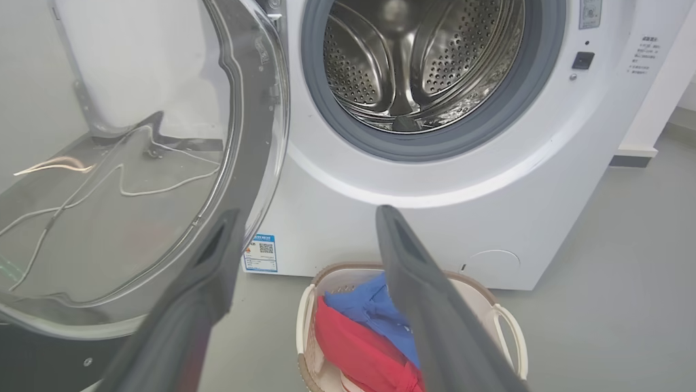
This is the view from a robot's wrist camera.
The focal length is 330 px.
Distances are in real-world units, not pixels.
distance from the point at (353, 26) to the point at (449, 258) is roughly 549 millimetres
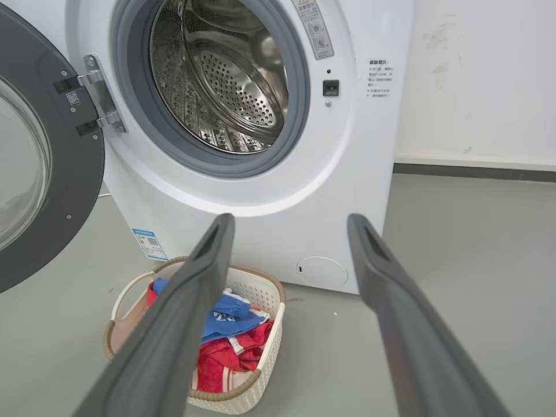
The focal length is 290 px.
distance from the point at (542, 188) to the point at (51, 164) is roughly 1298 millimetres
